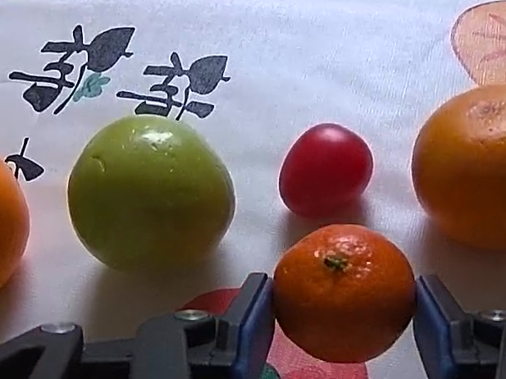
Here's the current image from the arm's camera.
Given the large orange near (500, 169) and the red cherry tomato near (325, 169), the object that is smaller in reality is the red cherry tomato.
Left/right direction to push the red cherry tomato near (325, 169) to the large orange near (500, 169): right.
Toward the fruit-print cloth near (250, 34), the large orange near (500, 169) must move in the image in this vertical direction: up.
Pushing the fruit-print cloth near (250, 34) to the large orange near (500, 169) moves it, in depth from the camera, closer
